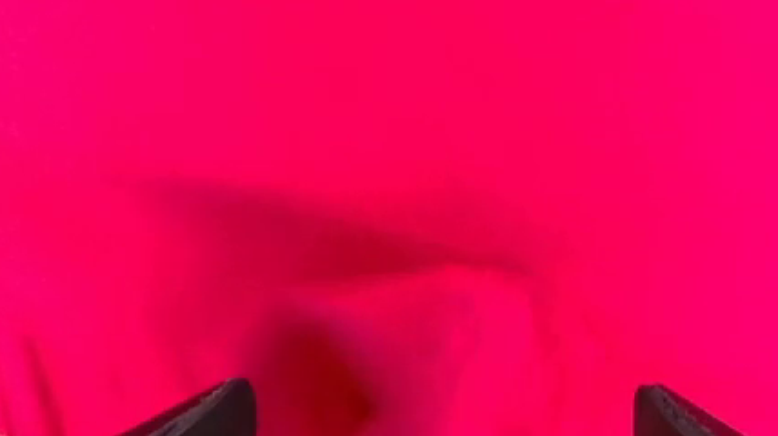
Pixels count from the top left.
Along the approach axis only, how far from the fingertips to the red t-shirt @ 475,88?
0.072 metres

